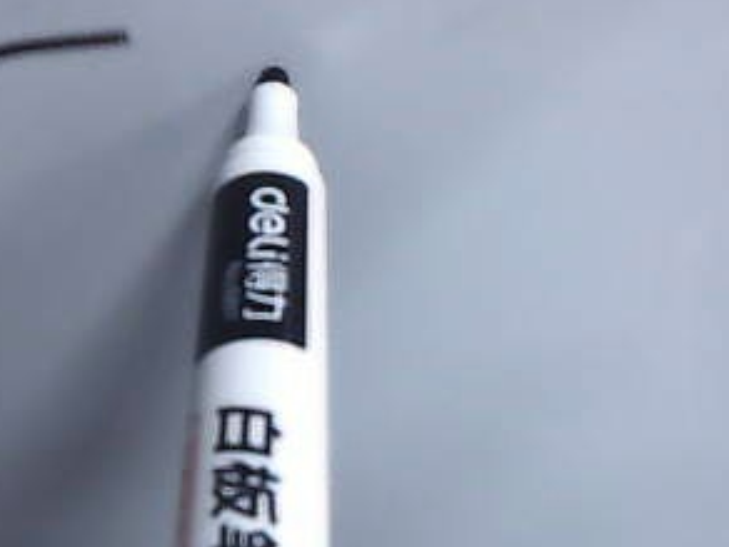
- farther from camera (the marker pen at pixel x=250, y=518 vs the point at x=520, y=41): The point at x=520, y=41.
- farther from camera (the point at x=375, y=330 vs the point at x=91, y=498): The point at x=91, y=498.
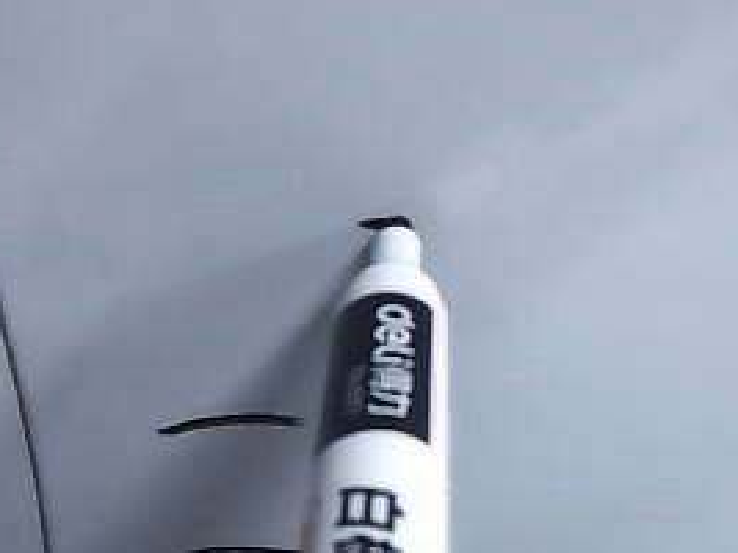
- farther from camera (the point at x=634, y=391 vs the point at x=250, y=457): The point at x=250, y=457.
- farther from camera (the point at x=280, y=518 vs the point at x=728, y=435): The point at x=280, y=518.
